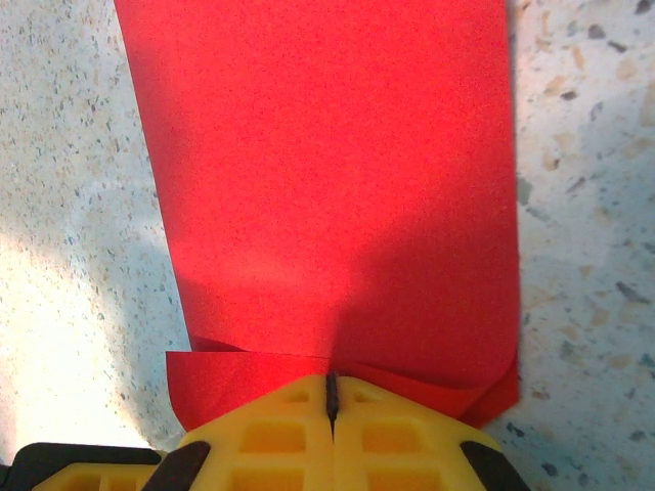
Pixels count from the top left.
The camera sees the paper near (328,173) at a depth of 8.2 centimeters.
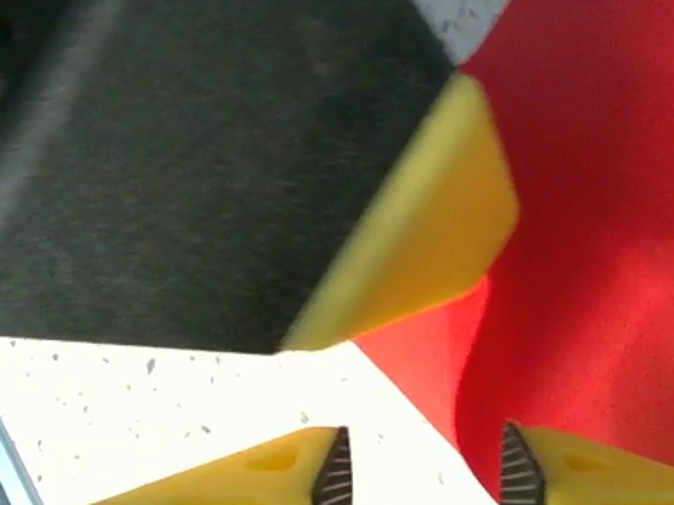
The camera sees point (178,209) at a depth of 6.6 centimeters.
